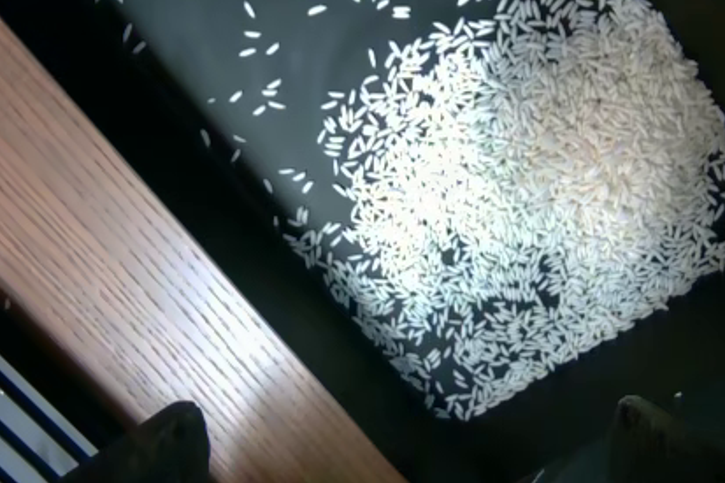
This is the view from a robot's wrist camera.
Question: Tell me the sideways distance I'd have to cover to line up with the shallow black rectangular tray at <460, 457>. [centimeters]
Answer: 2.4 centimeters to the right

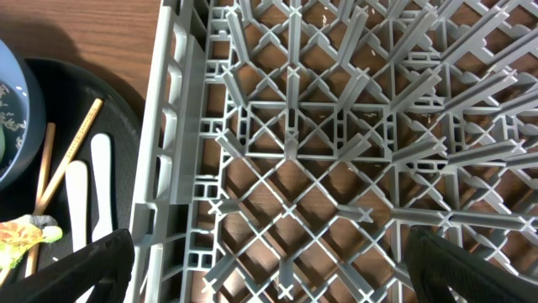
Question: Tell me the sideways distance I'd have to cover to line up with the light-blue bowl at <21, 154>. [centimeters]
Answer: 23.5 centimeters to the left

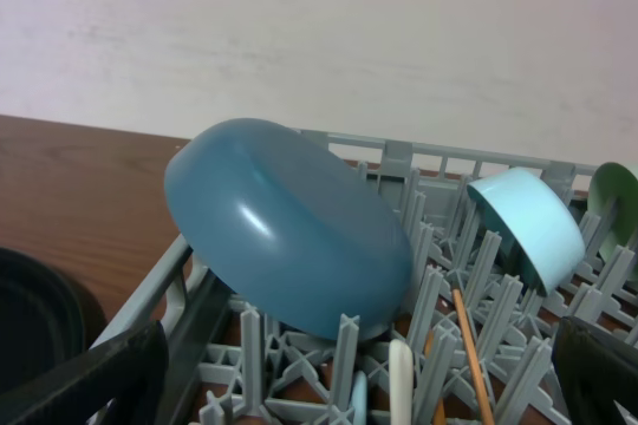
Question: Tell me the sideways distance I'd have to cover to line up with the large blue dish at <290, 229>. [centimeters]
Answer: 3.9 centimeters to the left

